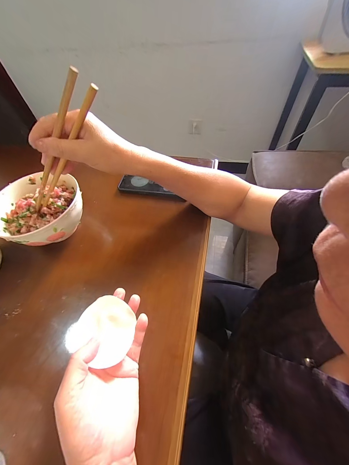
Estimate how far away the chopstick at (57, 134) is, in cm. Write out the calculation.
Edges: (74, 67), (36, 211)
Physical span ≈ 20.3 cm
Apparent span = √((74 - 36)² + (211 - 67)²) = 149 px
Focal length ≈ 190 px
Distance = focal length · physical span / apparent span = 190 · 20.3 / 149 = 25.9 cm
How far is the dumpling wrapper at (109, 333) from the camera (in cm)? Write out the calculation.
Edges: (106, 295), (106, 369)
Physical span ≈ 9.2 cm
Apparent span = 369 - 295 = 74 px
Distance = focal length · physical span / apparent span = 190 · 9.2 / 74 = 23.6 cm
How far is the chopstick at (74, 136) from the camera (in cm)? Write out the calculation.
Edges: (95, 84), (45, 206)
Physical span ≈ 18.2 cm
Apparent span = √((95 - 45)² + (206 - 84)²) = 132 px
Distance = focal length · physical span / apparent span = 190 · 18.2 / 132 = 26.2 cm
